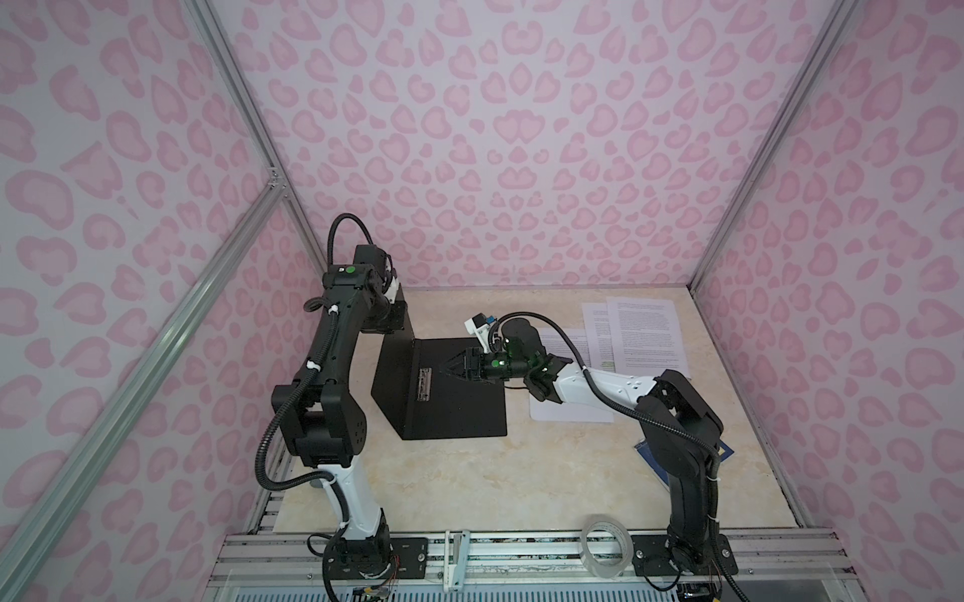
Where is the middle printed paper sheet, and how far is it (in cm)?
(601, 348), 107.9 cm
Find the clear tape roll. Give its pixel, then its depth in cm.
(601, 570), 71.6 cm
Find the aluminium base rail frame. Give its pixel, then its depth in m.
(809, 566), 0.742 m
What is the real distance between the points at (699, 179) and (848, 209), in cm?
33.1
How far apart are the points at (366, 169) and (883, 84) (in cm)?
105.1
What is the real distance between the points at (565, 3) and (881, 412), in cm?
96.7
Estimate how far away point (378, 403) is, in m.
0.755
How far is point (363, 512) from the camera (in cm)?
61.2
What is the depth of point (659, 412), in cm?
50.8
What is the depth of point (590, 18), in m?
0.740
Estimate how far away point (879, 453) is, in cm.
69.0
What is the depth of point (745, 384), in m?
1.049
